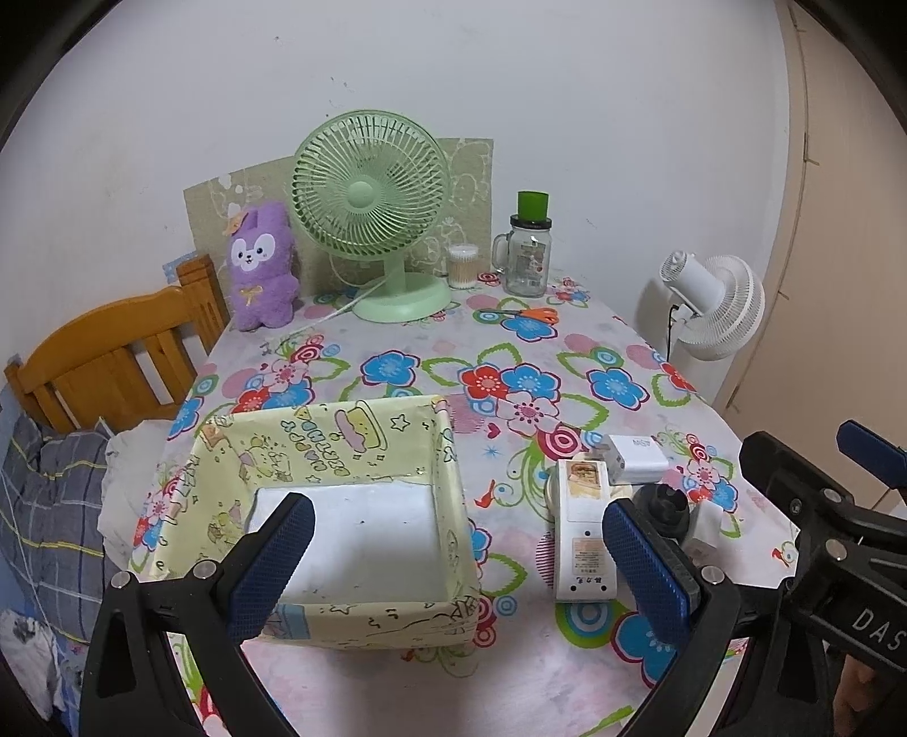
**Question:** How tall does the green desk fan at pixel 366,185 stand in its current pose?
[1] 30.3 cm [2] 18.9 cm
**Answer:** 1

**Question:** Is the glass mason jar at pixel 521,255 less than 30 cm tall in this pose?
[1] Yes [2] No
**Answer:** 1

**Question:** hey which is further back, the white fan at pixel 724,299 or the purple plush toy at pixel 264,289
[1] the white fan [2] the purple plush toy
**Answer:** 1

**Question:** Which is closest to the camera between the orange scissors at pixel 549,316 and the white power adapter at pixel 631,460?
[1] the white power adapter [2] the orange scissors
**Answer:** 1

